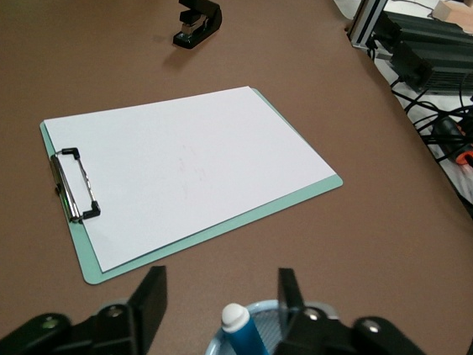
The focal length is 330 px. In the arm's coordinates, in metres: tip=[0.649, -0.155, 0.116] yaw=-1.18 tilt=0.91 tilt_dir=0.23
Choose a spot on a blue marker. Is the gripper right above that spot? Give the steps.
Blue marker: pixel (245, 336)
Going straight down, the gripper lands at: (200, 352)
Offset right in the image ≈ 0.013 m
Offset up in the image ≈ -0.021 m, after correcting for the viewing angle (in raw pixels, the point is above the landing spot)
Image right, in the arm's axes = (cos(yaw), sin(yaw)) = (cos(-1.18), sin(-1.18)) = (0.381, -0.925)
Image up, in the arm's axes = (-sin(yaw), cos(yaw)) = (0.925, 0.381)
Move = offset right × image right + offset up × image up = 0.013 × (0.381, -0.925) + (-0.021) × (0.925, 0.381) = (-0.014, -0.020) m
New position = tip + move = (0.649, -0.155) + (-0.014, -0.020) = (0.635, -0.175) m
Length of the move = √((-0.014)² + (-0.020)²) = 0.024 m
Lined up (within 0.02 m)? 0.024 ≥ 0.02, so no
